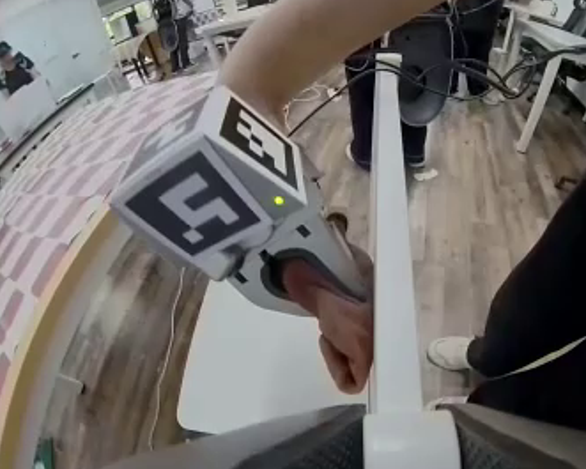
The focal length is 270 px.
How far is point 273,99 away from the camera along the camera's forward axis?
0.207 m

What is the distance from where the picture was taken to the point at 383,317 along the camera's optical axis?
11.1cm

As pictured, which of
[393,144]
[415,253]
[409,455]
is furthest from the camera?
[415,253]

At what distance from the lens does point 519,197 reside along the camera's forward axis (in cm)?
109.3

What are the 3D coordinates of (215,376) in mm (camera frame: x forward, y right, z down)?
(528, -177, 285)

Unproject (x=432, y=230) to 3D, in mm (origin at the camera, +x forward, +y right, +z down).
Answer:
(1106, 629, -31)

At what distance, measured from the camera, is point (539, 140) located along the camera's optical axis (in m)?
1.358

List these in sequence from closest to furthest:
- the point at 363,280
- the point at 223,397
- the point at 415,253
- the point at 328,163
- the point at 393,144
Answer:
the point at 393,144, the point at 363,280, the point at 223,397, the point at 415,253, the point at 328,163

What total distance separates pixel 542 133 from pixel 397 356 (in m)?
2.361

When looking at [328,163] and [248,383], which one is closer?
[248,383]

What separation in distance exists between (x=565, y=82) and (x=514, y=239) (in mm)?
2392

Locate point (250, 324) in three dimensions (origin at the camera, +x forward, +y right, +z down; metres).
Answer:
(0.586, -0.100, 0.195)

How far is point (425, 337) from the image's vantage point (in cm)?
83.0

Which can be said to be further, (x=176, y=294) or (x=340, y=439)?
(x=176, y=294)

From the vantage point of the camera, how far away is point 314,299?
0.726 feet

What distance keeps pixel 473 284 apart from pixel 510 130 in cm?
143.1

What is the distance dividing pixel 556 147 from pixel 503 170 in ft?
2.192

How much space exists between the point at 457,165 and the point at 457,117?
2.070 ft

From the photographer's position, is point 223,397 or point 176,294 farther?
point 176,294

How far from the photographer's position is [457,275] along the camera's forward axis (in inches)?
36.88

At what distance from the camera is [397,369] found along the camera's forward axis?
0.308 feet

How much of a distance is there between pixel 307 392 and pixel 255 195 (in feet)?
1.457

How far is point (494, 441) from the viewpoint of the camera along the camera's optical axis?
4.8 centimetres
